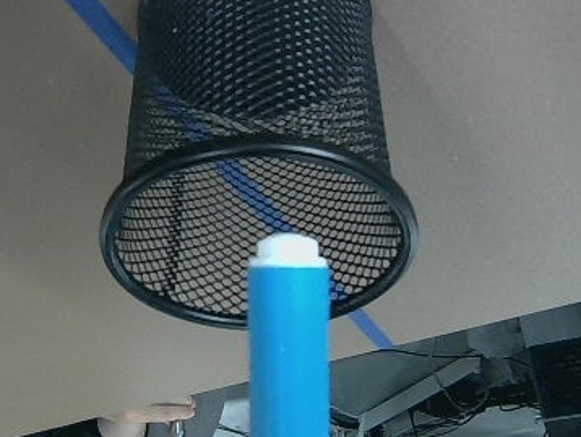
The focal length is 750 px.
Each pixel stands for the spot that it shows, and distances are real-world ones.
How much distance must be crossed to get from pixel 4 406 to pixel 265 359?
0.494 metres

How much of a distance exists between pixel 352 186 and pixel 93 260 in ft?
0.675

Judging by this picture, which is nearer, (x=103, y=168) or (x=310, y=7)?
(x=310, y=7)

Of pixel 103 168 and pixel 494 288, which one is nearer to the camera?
pixel 103 168

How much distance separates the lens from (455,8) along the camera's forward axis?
27.4 centimetres

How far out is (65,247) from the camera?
0.378 metres

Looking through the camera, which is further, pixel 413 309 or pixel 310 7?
pixel 413 309

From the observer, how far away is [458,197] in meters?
0.357

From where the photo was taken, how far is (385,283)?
0.204 meters

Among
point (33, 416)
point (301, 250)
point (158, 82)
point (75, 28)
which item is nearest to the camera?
point (301, 250)

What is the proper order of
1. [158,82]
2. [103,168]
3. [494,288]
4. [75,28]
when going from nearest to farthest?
[158,82], [75,28], [103,168], [494,288]

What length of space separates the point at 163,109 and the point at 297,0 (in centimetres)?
5.1

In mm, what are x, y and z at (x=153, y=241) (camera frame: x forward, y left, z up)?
(230, 43, -7)

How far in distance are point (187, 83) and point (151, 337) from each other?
27.9 centimetres

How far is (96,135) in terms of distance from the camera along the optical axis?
315 mm

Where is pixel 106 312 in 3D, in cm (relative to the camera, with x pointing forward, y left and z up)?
(43.3, 10.9, -5.6)

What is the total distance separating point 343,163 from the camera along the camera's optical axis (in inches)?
7.07

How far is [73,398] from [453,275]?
296mm

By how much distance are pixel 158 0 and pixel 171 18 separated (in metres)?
0.015

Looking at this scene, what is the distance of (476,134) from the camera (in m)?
0.323

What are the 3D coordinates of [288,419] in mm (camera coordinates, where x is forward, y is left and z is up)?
(122, 0, -33)

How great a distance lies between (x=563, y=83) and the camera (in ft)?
0.991

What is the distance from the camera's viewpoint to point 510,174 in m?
0.345
